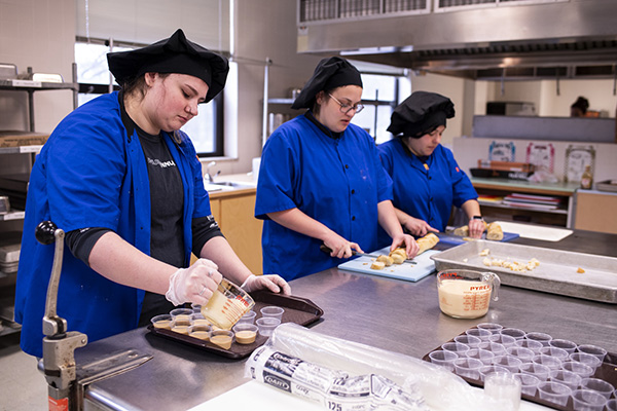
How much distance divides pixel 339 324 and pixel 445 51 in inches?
119

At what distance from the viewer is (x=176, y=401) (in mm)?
1139

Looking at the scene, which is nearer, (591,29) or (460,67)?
(591,29)

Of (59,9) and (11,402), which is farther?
(59,9)

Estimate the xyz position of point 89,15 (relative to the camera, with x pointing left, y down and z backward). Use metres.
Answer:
(1.71, -1.49, -4.45)

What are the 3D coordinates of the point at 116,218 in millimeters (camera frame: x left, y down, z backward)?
(518, 35, -1533)

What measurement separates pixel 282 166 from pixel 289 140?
0.13 metres

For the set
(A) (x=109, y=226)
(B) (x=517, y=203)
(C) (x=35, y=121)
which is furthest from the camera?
(B) (x=517, y=203)

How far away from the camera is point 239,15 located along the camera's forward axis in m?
5.66

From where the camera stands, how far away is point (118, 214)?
1.55m

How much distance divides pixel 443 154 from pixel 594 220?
7.11 ft

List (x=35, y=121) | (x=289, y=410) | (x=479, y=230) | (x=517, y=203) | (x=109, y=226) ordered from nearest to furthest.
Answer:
(x=289, y=410)
(x=109, y=226)
(x=479, y=230)
(x=35, y=121)
(x=517, y=203)

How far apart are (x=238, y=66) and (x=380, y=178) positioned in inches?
130

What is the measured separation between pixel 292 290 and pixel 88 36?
11.2ft

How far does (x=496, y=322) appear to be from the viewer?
1.68 m

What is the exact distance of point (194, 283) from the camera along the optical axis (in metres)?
1.32

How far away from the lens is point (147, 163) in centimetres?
172

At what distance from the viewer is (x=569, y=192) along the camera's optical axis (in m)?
4.83

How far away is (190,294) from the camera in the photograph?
4.36ft

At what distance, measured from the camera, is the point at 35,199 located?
1615 millimetres

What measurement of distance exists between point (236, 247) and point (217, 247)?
2.86 m

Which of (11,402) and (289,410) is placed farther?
(11,402)

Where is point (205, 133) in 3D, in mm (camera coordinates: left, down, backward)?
(1049, -736, -5762)
